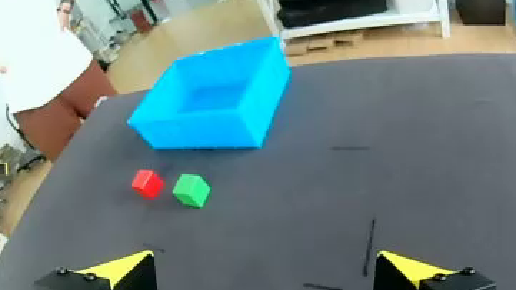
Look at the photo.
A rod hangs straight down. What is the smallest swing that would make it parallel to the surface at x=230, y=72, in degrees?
5
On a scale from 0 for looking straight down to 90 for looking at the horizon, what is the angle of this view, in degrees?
49
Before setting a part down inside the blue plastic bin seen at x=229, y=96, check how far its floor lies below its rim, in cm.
7.2
